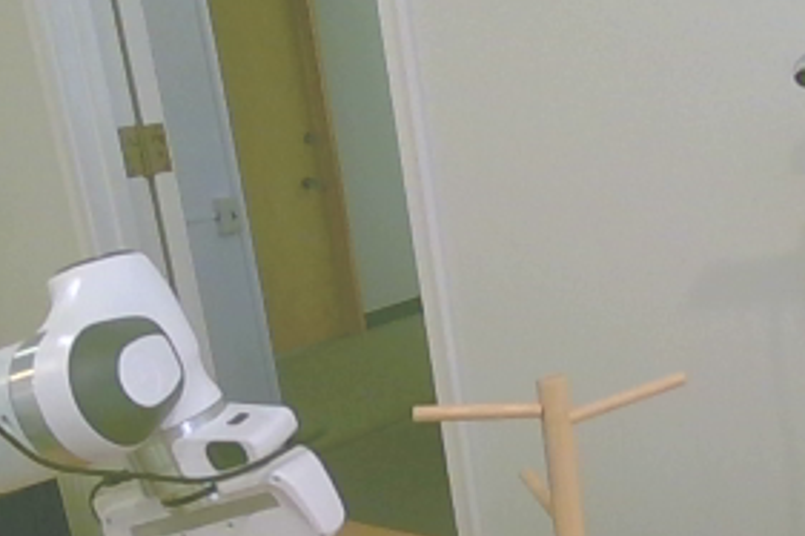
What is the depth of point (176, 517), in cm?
87.4
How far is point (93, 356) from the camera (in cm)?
72.2
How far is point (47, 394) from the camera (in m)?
0.72
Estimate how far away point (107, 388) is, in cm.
72.2
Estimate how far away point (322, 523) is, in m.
0.83
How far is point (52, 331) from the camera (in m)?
0.74
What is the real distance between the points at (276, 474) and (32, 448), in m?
0.17
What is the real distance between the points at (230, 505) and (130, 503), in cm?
8.6
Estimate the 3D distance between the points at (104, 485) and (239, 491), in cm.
12.8
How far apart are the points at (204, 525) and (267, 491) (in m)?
0.07
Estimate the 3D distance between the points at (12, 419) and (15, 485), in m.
0.06
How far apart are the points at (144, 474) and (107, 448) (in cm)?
9.6
